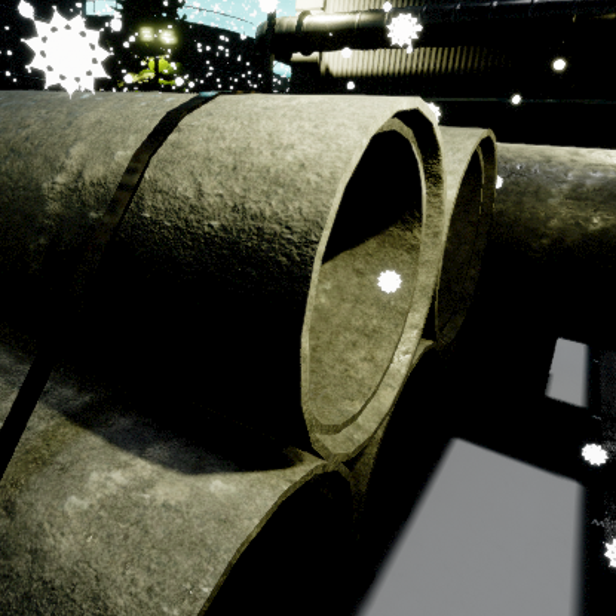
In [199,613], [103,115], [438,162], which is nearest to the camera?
[199,613]

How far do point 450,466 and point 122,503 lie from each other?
452 centimetres

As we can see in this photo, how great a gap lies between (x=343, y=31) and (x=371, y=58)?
154 centimetres

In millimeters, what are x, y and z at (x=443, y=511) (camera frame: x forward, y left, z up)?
(5031, -1355, -2032)

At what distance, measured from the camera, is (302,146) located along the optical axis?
82.2 inches

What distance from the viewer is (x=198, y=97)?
268cm

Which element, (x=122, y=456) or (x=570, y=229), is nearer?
(x=122, y=456)

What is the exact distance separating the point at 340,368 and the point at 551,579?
2772mm

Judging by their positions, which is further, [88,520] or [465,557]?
[465,557]

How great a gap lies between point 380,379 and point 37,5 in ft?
97.9

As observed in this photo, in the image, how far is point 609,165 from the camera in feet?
17.1

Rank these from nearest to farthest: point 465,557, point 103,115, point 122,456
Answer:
point 122,456 → point 103,115 → point 465,557

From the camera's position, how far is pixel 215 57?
3614 centimetres

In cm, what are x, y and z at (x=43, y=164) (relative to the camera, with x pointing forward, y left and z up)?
(278, 162, 88)

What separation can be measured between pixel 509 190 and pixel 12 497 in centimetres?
541

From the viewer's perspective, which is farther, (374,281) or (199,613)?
(374,281)

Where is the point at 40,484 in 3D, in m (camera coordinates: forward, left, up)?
(2.21, 1.24, -0.81)

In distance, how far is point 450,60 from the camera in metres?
12.6

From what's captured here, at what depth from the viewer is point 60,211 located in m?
2.63

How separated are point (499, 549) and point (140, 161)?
457 cm

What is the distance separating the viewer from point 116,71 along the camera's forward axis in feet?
115

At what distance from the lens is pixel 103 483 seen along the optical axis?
2.17m

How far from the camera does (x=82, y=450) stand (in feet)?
7.61
